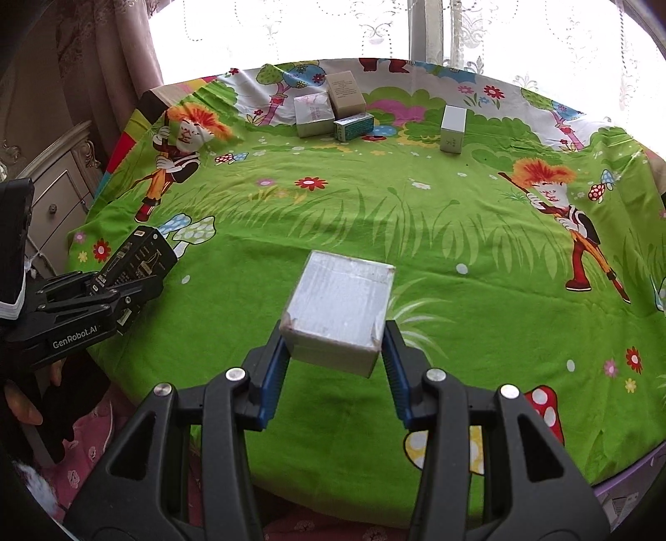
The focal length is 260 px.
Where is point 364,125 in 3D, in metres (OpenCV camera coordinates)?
(0.047, -0.223, 0.385)

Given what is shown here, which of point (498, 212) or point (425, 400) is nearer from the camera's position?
point (425, 400)

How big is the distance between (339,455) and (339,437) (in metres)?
0.011

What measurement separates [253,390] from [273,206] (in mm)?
216

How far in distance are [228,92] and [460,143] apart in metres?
0.463

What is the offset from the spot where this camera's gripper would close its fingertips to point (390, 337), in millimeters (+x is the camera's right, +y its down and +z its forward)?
(21, -4, -29)

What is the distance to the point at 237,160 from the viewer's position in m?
0.370

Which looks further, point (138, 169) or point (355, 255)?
point (138, 169)

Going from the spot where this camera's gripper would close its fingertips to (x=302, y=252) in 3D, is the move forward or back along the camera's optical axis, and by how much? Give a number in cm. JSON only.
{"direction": "forward", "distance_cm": 8.0}

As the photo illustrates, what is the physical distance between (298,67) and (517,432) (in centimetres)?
64.4

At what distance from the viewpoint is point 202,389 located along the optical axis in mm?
72

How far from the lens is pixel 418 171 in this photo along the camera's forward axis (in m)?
0.299

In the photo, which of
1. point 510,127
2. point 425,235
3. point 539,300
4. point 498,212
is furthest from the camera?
point 510,127

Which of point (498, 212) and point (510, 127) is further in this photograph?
point (510, 127)

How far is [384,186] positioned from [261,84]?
0.435 m

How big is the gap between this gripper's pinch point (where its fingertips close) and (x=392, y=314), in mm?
51

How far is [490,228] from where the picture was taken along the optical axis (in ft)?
0.717

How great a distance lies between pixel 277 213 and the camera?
0.818ft

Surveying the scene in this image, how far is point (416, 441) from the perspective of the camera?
0.109 metres

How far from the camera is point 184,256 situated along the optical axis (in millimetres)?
214

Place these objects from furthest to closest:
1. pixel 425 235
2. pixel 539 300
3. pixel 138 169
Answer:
1. pixel 138 169
2. pixel 425 235
3. pixel 539 300

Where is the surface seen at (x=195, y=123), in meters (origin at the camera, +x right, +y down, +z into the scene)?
(-0.247, -0.237, 0.354)

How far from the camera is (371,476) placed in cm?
9.7

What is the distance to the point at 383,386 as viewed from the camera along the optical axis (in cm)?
13.3

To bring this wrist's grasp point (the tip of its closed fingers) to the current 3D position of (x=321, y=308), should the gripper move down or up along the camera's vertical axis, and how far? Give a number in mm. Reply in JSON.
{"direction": "up", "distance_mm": 18}

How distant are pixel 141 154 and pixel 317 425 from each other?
17.48 inches

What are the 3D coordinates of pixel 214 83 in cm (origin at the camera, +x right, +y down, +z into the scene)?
(-25.9, -37.4, 40.6)
